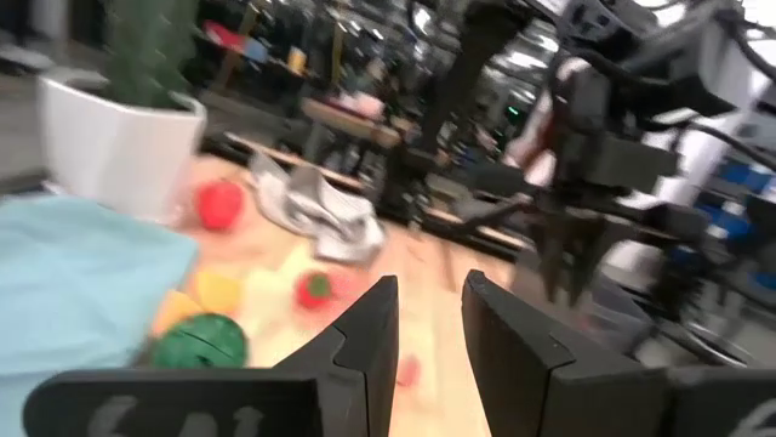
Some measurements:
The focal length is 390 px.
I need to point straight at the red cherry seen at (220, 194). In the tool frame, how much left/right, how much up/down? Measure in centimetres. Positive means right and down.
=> [-22.7, 7.9]
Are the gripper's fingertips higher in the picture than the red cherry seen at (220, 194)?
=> no
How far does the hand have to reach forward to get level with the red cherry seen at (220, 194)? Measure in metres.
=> 0.376
